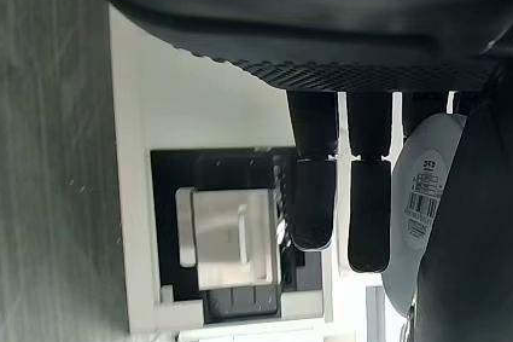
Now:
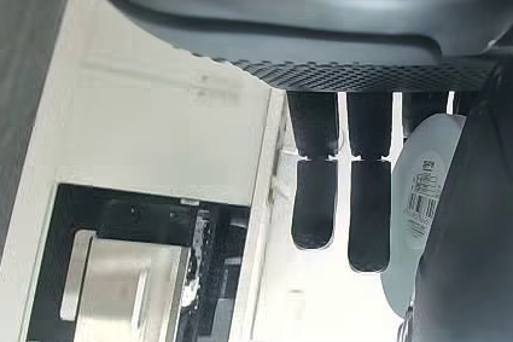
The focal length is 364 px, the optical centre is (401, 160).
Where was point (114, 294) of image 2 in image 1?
[221, 236]
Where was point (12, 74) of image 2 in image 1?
[82, 58]
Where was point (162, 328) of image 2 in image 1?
[266, 260]
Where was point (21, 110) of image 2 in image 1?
[99, 91]
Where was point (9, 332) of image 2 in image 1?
[143, 280]
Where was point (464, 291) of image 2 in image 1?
on the gripper
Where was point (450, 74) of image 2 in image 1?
on the gripper
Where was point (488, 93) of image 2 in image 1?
on the gripper
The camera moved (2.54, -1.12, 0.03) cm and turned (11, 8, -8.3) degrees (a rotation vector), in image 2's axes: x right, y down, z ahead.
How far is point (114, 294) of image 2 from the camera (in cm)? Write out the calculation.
Same point in image 1: (221, 236)
Lens distortion: small
Without the rotation = (221, 236) rotated by (-11, -8, 8.3) degrees = (123, 288)
Shift in x = 123 - 114 = 9 px, too small to triangulate
Estimated depth ≈ 89.9 cm
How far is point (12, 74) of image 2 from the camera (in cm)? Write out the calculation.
Same point in image 1: (82, 58)
Lens distortion: too large to triangulate
Estimated depth ≈ 105.9 cm
